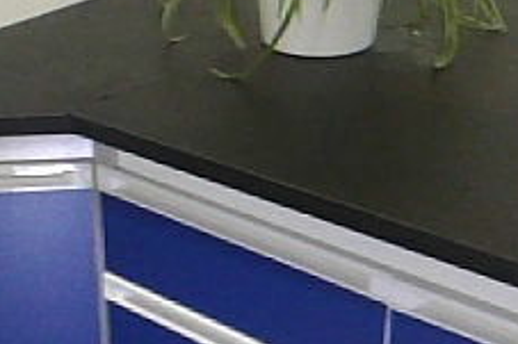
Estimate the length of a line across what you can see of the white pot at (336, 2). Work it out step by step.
Actual span ~ 14.5 cm
Edge pixels: (259, 2), (382, 2)
Span in the image = 382 - 259 = 123 px
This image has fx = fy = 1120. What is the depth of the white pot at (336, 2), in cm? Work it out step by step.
Depth = focal length * actual span / span in the image = 1120 * 14.5 / 123 = 132.0 cm
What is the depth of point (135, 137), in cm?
115.7
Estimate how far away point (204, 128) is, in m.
1.165
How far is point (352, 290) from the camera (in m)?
1.071
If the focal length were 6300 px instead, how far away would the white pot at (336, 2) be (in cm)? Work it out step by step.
Depth = focal length * actual span / span in the image = 6300 * 14.5 / 123 = 742.7 cm
